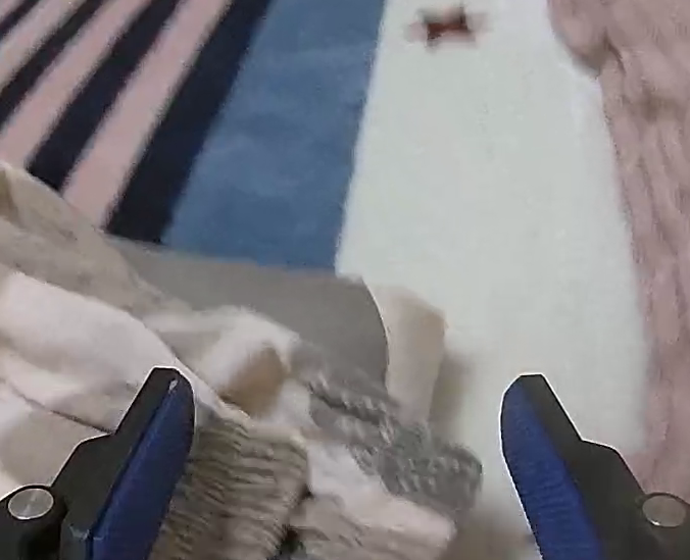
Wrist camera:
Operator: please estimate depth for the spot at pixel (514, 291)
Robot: Its depth is about 18.8 centimeters.
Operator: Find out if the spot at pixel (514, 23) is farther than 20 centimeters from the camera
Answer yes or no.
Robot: yes
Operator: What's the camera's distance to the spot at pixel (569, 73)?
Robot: About 24.6 centimeters.
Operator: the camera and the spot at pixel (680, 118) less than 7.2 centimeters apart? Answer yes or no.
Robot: no
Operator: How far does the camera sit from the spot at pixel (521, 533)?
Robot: About 14.3 centimeters.
